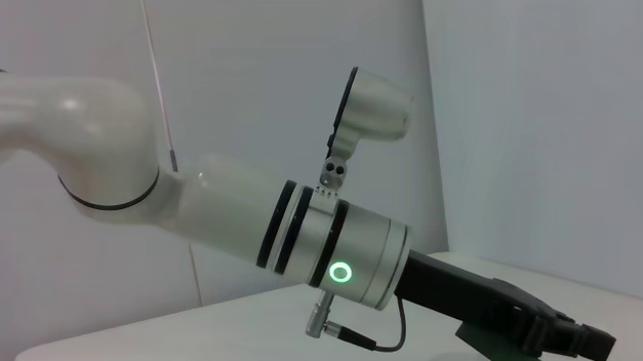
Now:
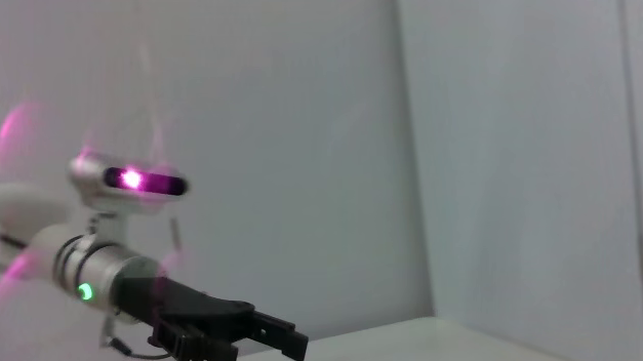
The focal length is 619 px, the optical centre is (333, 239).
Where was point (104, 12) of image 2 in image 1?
out of view
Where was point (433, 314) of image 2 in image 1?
[448, 248]
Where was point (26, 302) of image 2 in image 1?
[21, 240]
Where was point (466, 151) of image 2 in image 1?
[485, 69]
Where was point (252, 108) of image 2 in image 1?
[253, 28]
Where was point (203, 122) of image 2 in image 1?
[200, 44]
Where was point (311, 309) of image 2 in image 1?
hidden
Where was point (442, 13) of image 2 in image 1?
out of view
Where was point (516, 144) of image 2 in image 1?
[542, 55]
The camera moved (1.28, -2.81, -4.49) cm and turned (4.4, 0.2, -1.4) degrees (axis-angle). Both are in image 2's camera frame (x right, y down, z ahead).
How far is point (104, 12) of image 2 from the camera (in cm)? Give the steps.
In image 1: out of view, so can't triangulate
Estimated depth ≈ 75.7 cm
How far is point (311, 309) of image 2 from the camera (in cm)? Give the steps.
In image 1: hidden, so can't triangulate
Estimated depth ≈ 93.2 cm
